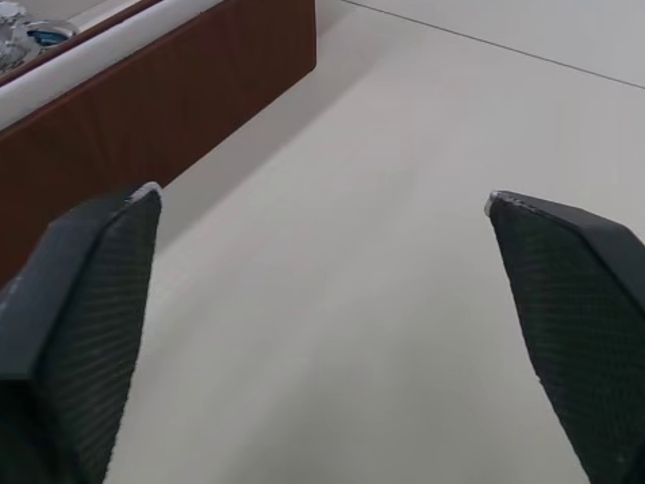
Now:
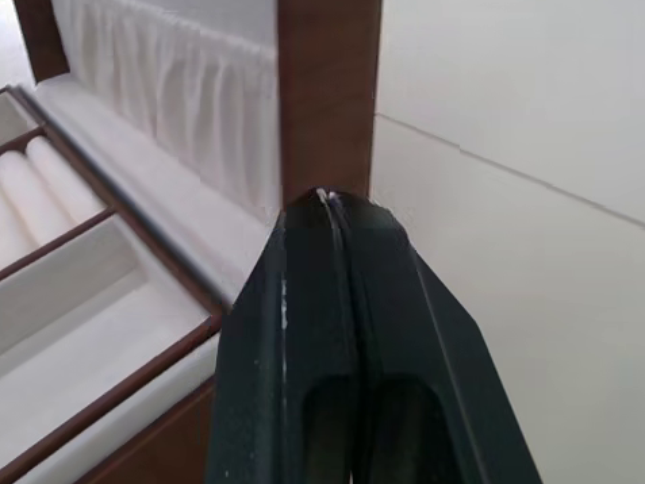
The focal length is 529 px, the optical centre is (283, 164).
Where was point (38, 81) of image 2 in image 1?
out of view
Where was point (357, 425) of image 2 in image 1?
on the gripper
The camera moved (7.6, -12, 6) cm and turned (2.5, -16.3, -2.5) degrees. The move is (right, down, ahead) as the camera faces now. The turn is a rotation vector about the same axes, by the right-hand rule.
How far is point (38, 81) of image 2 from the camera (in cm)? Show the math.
In image 1: out of view, so can't triangulate
Depth by eye: about 29.5 cm
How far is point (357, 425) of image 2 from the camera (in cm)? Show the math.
In image 1: it moves with the camera, so can't triangulate
Depth by eye: about 6.0 cm
